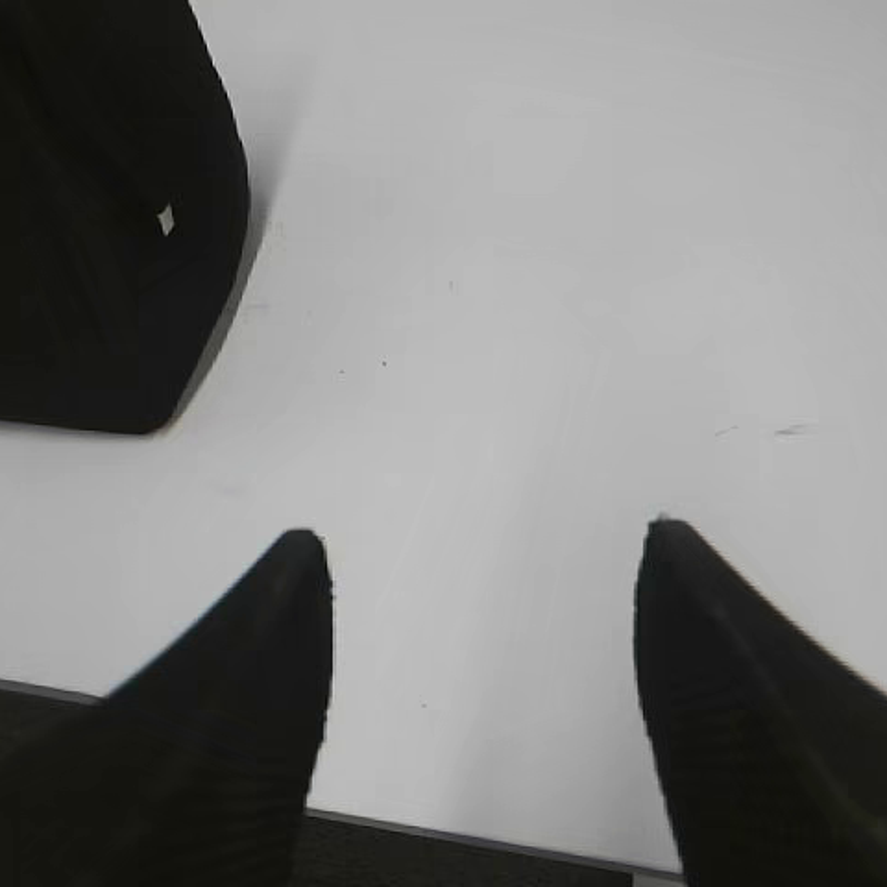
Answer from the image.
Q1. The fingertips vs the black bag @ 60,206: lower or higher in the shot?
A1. lower

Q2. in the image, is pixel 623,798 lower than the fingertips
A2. yep

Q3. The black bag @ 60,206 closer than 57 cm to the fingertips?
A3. yep

